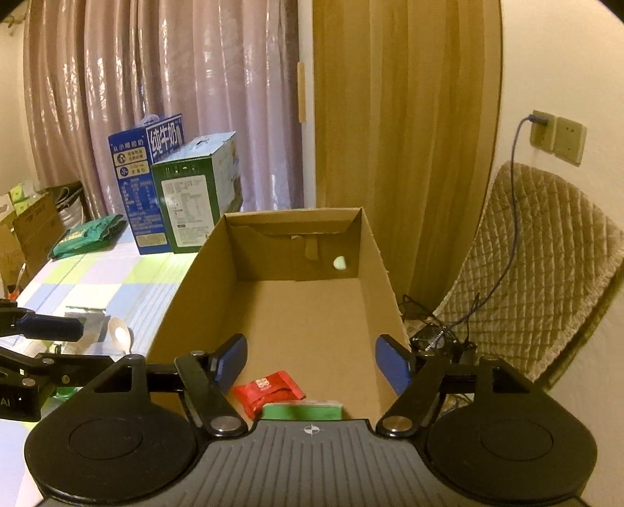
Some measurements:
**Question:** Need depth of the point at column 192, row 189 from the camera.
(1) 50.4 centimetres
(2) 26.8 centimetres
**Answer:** 1

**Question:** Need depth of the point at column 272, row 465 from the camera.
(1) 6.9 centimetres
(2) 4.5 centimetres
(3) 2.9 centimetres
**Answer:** 2

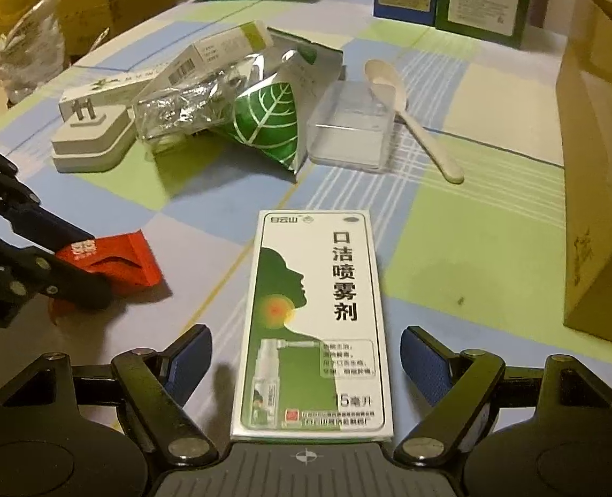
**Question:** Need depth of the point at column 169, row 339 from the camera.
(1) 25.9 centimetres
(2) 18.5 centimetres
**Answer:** 2

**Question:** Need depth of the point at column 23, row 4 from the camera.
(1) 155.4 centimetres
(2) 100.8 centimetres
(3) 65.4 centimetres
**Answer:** 2

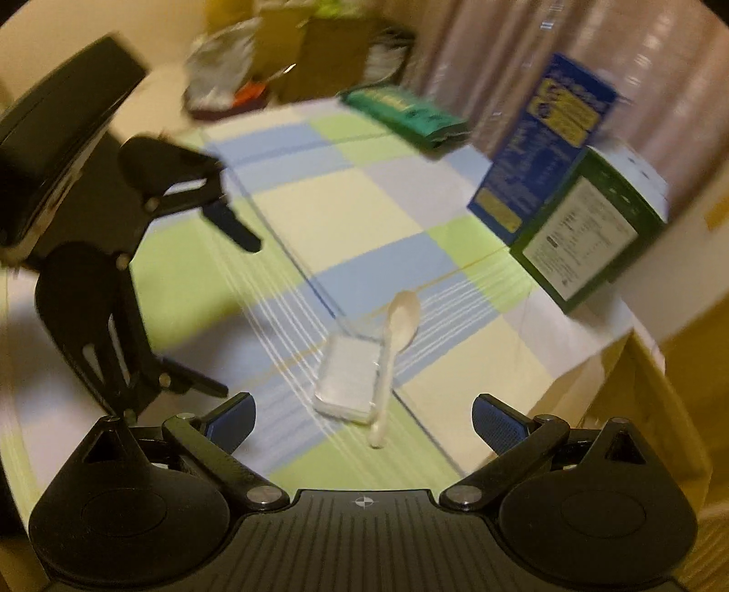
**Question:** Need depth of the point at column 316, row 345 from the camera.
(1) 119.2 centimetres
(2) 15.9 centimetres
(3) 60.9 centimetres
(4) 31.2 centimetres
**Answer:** 4

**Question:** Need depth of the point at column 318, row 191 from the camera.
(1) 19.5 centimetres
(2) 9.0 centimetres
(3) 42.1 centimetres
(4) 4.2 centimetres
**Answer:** 3

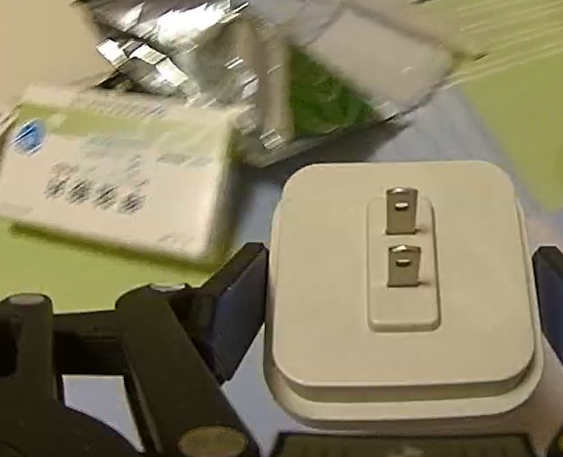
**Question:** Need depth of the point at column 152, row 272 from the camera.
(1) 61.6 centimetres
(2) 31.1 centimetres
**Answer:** 2

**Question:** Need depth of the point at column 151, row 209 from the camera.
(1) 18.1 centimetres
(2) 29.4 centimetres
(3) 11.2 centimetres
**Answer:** 2

